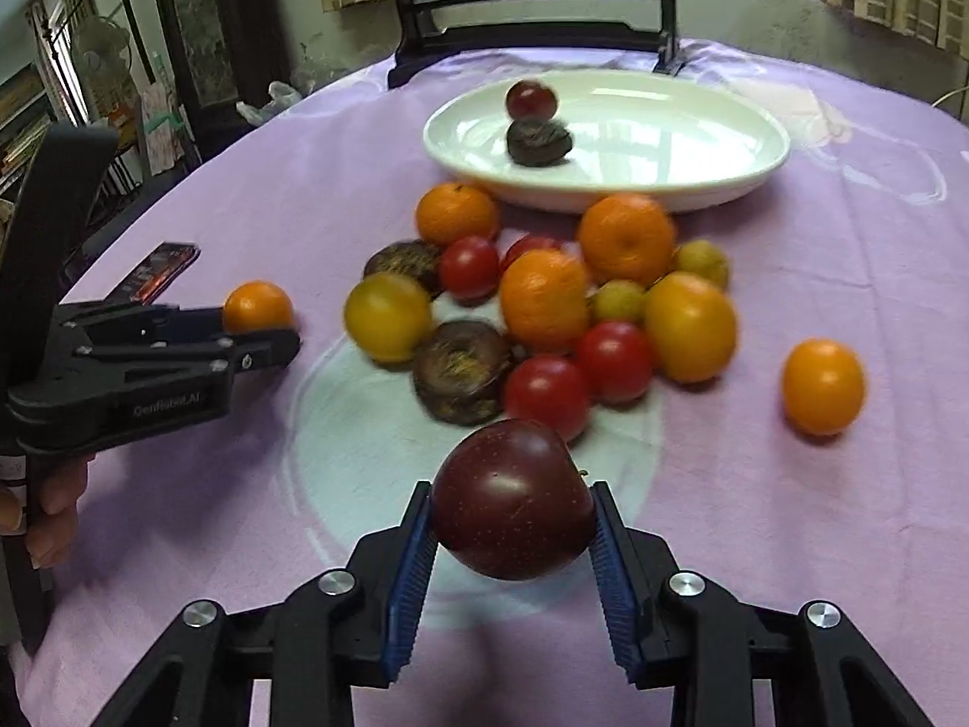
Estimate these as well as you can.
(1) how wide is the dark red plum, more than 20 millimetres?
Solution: yep
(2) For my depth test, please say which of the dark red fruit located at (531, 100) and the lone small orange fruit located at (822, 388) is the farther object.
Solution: dark red fruit
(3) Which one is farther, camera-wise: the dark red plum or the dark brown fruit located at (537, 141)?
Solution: dark brown fruit
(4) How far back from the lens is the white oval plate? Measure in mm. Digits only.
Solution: 280
